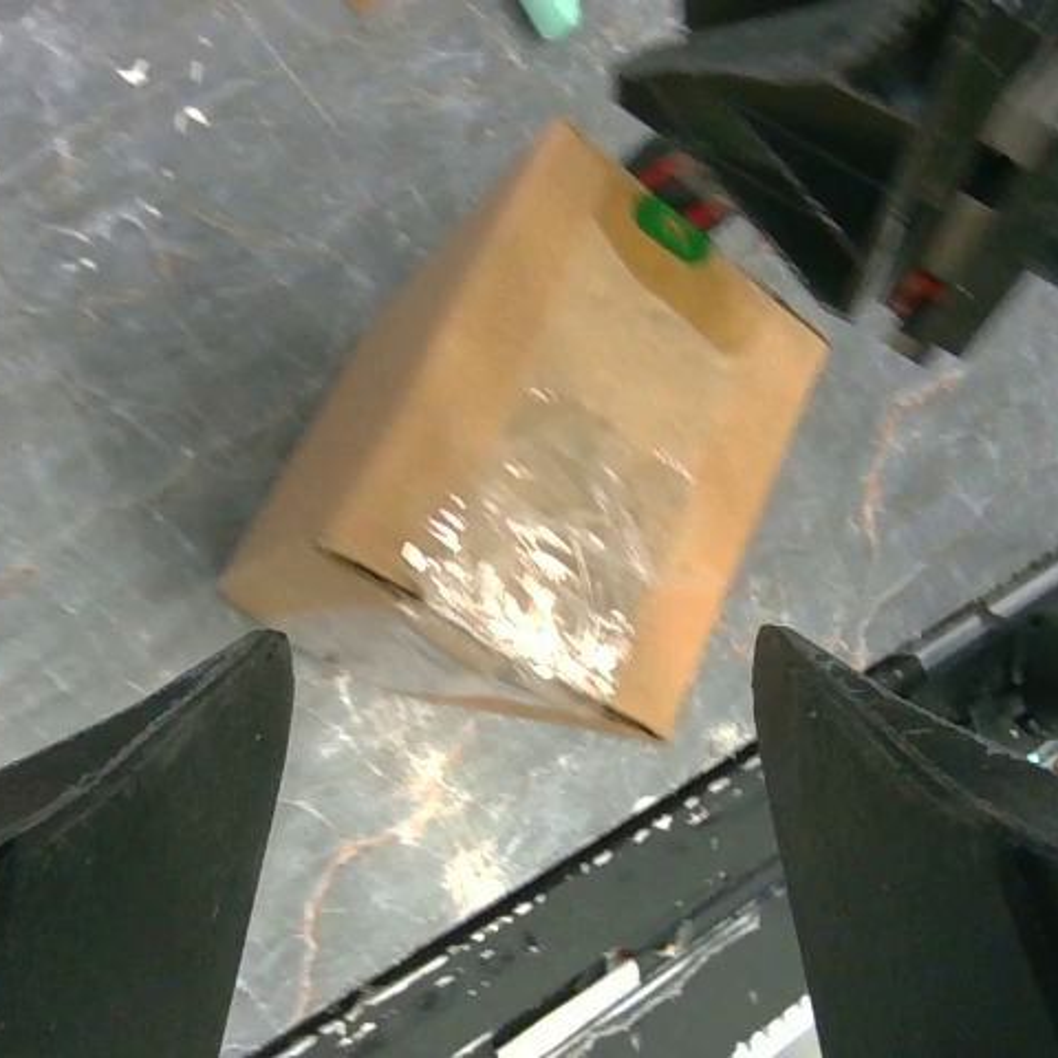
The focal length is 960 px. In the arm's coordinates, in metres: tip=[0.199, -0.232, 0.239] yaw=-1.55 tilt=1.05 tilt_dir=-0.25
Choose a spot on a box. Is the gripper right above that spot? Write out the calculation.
Box: at (499, 534)
Where the gripper would land: (404, 649)
Offset right in the image: about 0.017 m
Offset up in the image: about 0.024 m
Image right, in the arm's axes = (cos(yaw), sin(yaw)) = (cos(-1.55), sin(-1.55)) = (0.021, -1.000)
Image up, in the arm's axes = (-sin(yaw), cos(yaw)) = (1.000, 0.021)
Move = offset right * image right + offset up * image up = 0.017 * (0.021, -1.000) + 0.024 * (1.000, 0.021) = (0.024, -0.016) m
Target = tip + move = (0.199, -0.232) + (0.024, -0.016) = (0.223, -0.248) m
Length of the move = sqrt(0.024^2 + (-0.016)^2) = 0.029 m
Lined up (within 0.02 m)? 0.029 >= 0.02, so no
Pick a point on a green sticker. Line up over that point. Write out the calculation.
Green sticker: at (662, 221)
Where the gripper would land: (404, 649)
Offset right in the image: about 0.060 m
Offset up in the image: about 0.101 m
Image right, in the arm's axes = (cos(yaw), sin(yaw)) = (cos(-1.55), sin(-1.55)) = (0.021, -1.000)
Image up, in the arm's axes = (-sin(yaw), cos(yaw)) = (1.000, 0.021)
Move = offset right * image right + offset up * image up = 0.060 * (0.021, -1.000) + 0.101 * (1.000, 0.021) = (0.102, -0.058) m
Target = tip + move = (0.199, -0.232) + (0.102, -0.058) = (0.301, -0.290) m
Length of the move = sqrt(0.102^2 + (-0.058)^2) = 0.117 m
Lined up before moving (within 0.02 m)? 0.117 >= 0.02, so no
